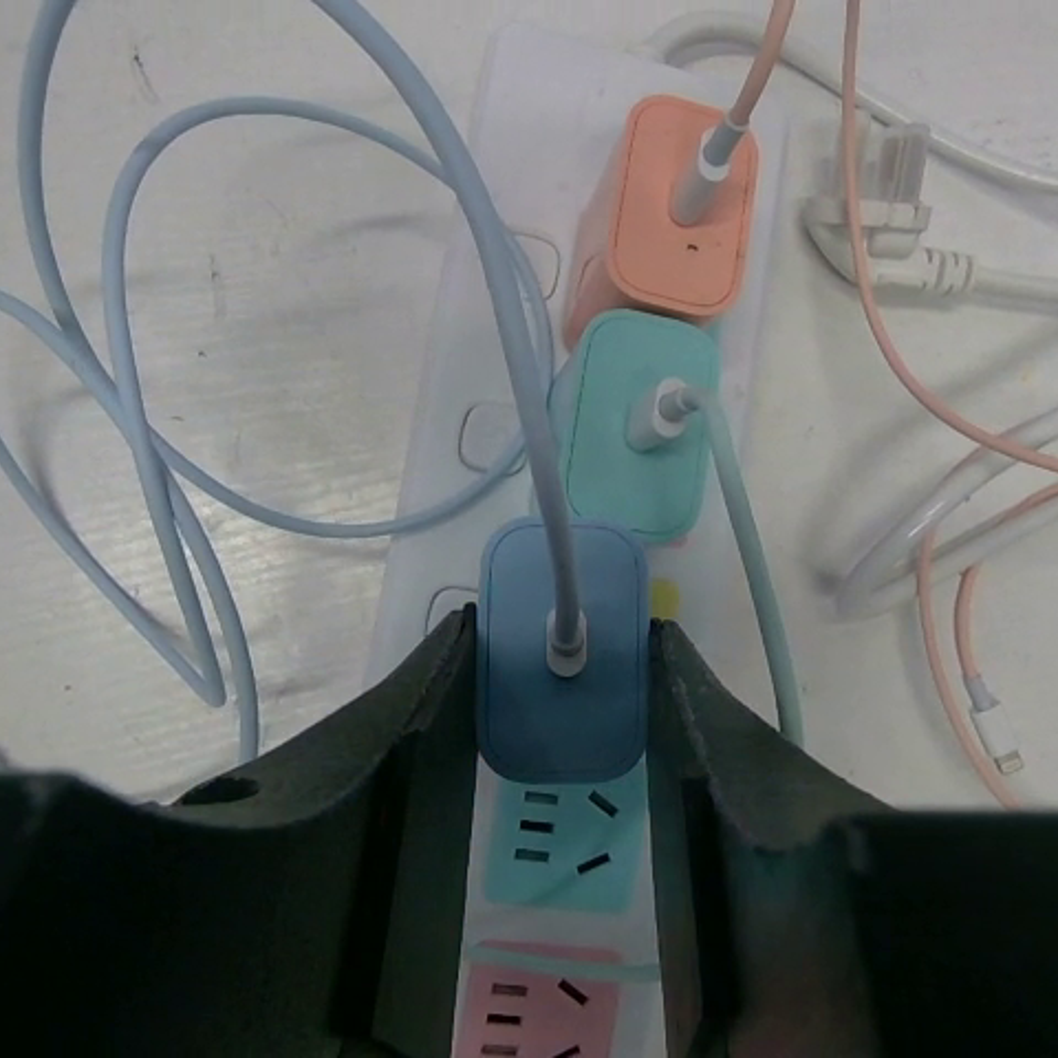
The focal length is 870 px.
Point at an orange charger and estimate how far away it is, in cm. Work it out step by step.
Pixel: (644, 263)
Edge pixels: (649, 312), (688, 102)
Span in pixels = √((688 − 649)² + (312 − 102)²) = 214 px
Physical span ≈ 4.2 cm
Depth = focal length × physical span / span in pixels = 870 × 4.2 / 214 = 17.1 cm
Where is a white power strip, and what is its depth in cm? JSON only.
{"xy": [556, 100], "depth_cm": 22.6}
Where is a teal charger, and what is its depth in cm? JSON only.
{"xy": [631, 351], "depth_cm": 16.1}
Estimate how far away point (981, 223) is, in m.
0.263
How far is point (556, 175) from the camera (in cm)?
22.3
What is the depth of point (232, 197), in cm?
21.6
